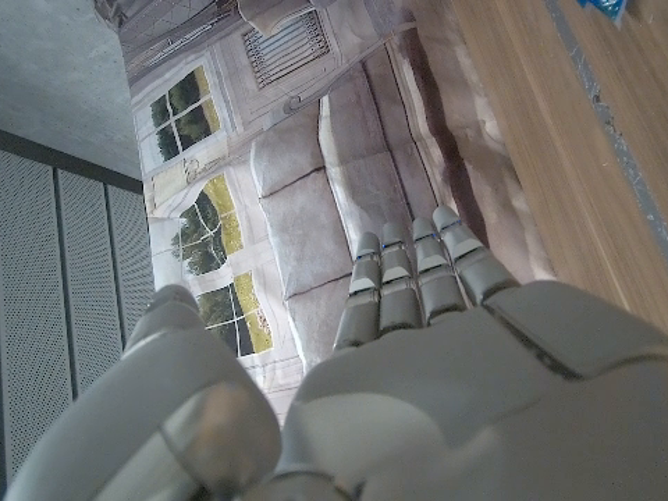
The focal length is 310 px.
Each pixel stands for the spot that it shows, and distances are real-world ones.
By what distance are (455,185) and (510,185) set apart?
0.307ft

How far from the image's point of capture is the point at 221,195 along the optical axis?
2.146 ft

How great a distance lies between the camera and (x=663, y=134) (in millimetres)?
195

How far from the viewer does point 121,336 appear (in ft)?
4.574

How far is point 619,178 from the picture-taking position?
9.90 inches

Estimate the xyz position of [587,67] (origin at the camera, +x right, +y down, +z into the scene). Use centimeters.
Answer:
(22.2, -14.7, 25.3)

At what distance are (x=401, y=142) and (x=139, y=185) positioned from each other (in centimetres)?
161.3

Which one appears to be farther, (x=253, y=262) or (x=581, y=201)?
(x=253, y=262)

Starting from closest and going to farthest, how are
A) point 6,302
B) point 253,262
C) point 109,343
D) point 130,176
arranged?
point 253,262 → point 6,302 → point 109,343 → point 130,176

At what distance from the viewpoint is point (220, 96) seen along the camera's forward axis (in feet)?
2.574

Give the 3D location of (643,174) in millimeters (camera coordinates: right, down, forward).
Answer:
(245, -55, 223)

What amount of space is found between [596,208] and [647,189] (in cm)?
8.2

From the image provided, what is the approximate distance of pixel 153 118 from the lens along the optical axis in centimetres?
85.7

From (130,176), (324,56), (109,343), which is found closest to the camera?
(324,56)

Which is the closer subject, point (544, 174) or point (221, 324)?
point (544, 174)

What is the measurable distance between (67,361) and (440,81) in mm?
1469

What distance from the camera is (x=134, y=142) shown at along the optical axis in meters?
1.484

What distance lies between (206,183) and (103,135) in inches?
41.90

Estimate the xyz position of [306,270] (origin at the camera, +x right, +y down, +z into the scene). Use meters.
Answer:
(-0.047, 0.034, 0.568)

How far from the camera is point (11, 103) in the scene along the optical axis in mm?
1188

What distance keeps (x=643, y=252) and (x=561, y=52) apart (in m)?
0.190

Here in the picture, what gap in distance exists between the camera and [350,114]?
57.4 centimetres

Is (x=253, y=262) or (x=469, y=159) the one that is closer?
(x=469, y=159)
